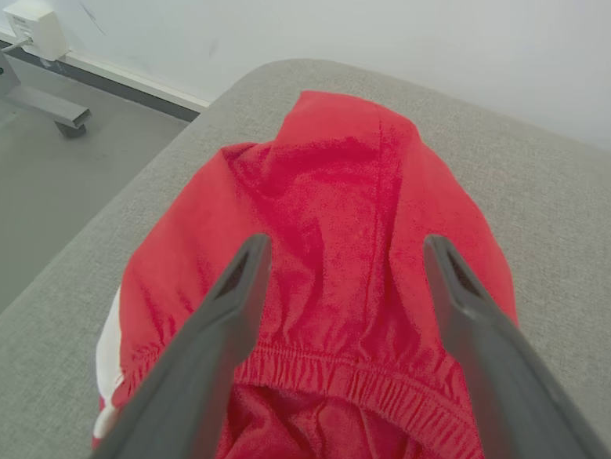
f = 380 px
**What depth does the camera see the elastic waistband near <351, 384> at?**
Around 15.6 cm.

**Estimate the depth separation of pixel <153, 45> relative to pixel <131, 201>.**
by 39.0 cm

**Is pixel <545, 38> less than 30 cm away from where the picture was taken?**
no

